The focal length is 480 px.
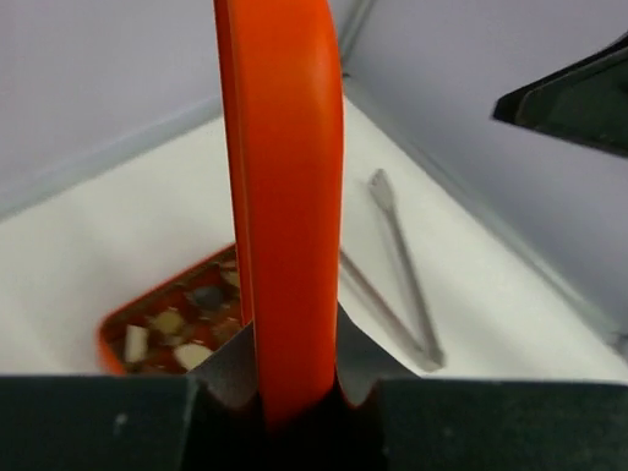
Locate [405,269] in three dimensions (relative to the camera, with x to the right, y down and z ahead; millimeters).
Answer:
(119, 45, 628)

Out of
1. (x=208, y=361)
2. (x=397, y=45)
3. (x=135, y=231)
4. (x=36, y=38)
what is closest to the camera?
(x=208, y=361)

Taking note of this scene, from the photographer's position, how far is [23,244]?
476mm

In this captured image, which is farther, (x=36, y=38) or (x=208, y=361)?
(x=36, y=38)

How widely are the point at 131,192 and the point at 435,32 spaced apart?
49.1cm

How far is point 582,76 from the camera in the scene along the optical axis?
0.607ft

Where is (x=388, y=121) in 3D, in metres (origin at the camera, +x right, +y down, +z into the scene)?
(0.121, -0.184, 0.779)

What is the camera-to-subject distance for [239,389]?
73 mm

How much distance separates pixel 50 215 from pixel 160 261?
123 millimetres

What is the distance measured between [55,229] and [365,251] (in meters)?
0.359

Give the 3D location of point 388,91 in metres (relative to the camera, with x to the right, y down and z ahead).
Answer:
(0.127, -0.245, 0.816)

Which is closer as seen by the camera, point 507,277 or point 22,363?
point 22,363

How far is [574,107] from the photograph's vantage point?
0.617 ft

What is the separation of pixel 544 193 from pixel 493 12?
0.904 ft

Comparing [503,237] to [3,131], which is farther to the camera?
[503,237]

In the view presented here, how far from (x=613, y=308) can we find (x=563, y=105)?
2.231 ft

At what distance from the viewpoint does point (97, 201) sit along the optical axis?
20.78 inches

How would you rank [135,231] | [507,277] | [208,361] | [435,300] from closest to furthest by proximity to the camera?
[208,361] → [135,231] → [435,300] → [507,277]

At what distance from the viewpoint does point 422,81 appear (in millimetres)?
765

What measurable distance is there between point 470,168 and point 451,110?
0.321ft

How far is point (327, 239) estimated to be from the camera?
0.203ft

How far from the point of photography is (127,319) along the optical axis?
432mm

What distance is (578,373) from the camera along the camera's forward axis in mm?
640
